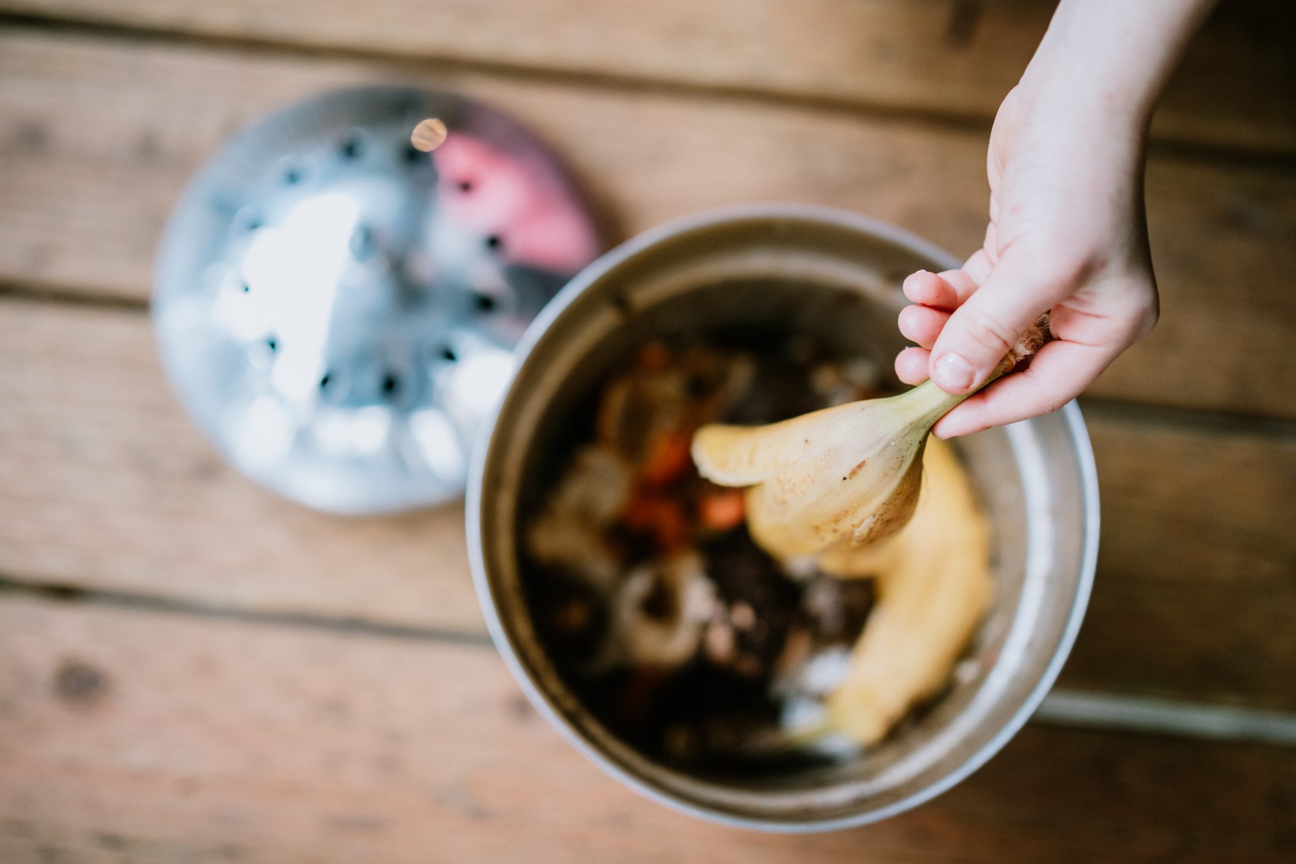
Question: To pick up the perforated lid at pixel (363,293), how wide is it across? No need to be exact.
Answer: about 0.17 m

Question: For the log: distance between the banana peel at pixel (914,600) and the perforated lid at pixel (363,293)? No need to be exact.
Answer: about 0.24 m

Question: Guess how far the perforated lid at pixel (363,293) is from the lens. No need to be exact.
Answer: about 0.35 m

